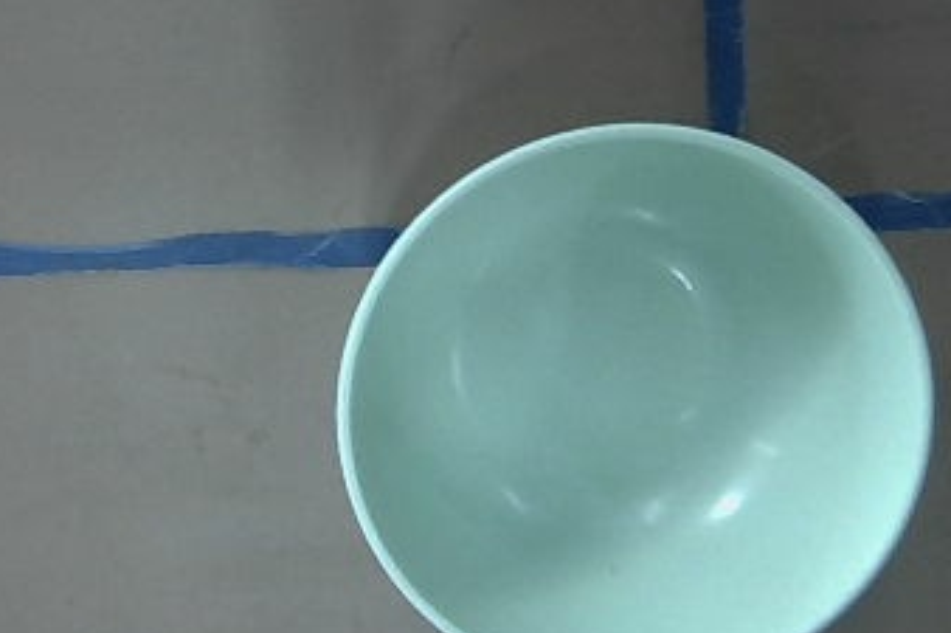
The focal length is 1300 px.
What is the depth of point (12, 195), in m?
0.341
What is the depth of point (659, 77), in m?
0.338
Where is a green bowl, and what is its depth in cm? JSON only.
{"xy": [637, 384], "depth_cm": 34.2}
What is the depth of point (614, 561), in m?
0.335
